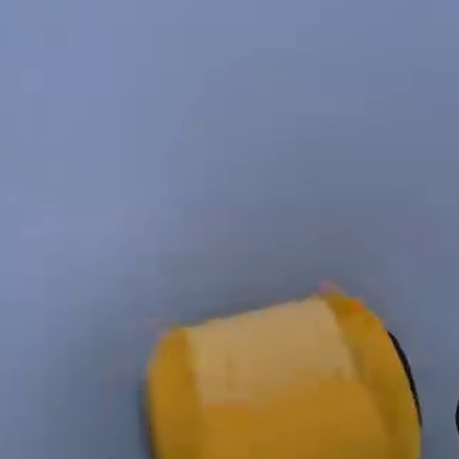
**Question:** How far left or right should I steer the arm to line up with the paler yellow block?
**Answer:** Probably 2.0 cm to the right.

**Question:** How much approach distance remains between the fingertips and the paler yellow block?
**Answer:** The paler yellow block: 1.0 cm.

